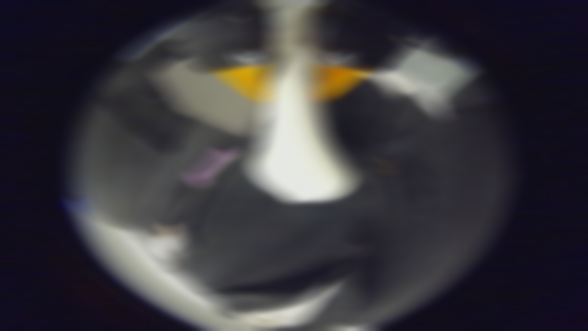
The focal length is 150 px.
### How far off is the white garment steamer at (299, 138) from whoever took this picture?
roughly 0.109 m

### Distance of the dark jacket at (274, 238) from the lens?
roughly 0.139 m

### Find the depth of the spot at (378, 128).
roughly 0.172 m

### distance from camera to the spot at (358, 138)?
roughly 0.168 m

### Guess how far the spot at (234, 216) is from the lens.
roughly 0.152 m

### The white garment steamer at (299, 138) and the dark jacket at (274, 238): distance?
roughly 0.121 m

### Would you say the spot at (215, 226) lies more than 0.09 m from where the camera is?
yes

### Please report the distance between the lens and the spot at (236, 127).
roughly 0.446 m

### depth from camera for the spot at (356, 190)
roughly 0.147 m

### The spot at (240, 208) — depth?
roughly 0.152 m

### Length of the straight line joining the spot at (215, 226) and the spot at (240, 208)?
roughly 0.048 m

